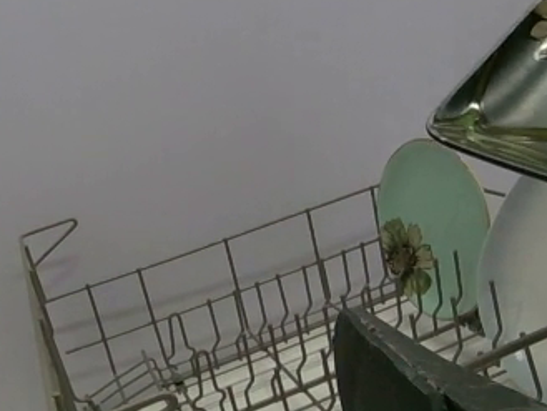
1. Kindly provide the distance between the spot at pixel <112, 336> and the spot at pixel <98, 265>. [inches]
Looks like 3.4 inches.
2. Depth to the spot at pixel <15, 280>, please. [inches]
Roughly 27.1 inches.
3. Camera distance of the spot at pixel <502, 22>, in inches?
Roughly 35.6 inches from the viewpoint.
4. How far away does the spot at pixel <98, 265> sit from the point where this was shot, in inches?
Its depth is about 28.5 inches.
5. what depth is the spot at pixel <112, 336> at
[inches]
I'd say 29.1 inches.
